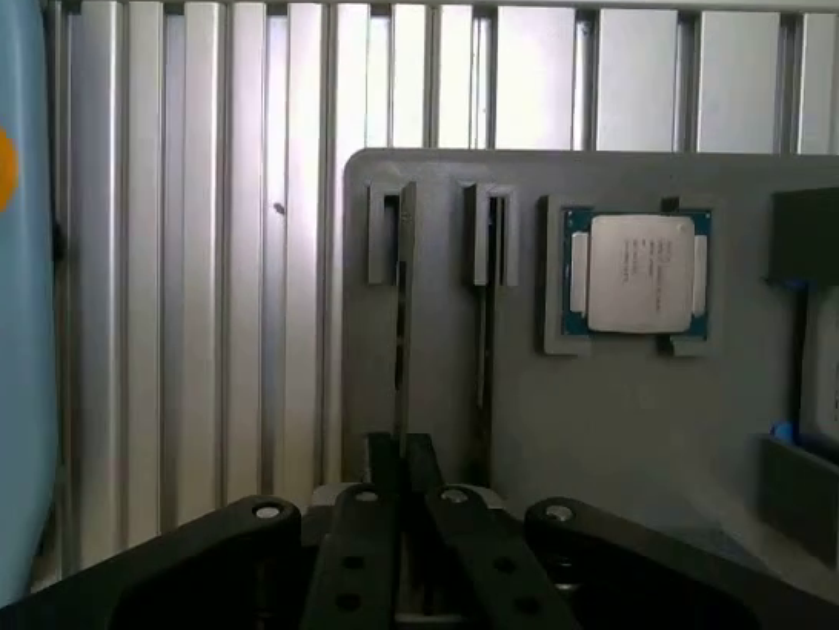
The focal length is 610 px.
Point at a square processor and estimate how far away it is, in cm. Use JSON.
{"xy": [635, 268], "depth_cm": 21.3}
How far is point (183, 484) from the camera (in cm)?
24.0
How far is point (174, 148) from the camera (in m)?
0.239
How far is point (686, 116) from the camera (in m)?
0.236
